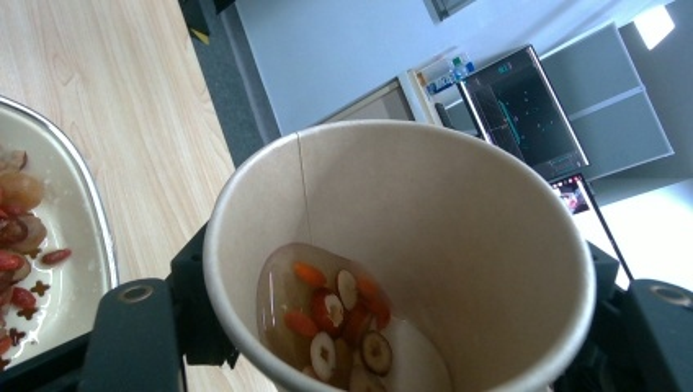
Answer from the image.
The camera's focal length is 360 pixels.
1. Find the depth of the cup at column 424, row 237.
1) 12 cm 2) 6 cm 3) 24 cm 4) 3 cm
1)
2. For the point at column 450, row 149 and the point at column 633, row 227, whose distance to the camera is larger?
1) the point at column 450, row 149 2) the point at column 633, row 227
2)
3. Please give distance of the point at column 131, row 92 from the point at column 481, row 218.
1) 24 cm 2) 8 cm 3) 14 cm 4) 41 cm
4)
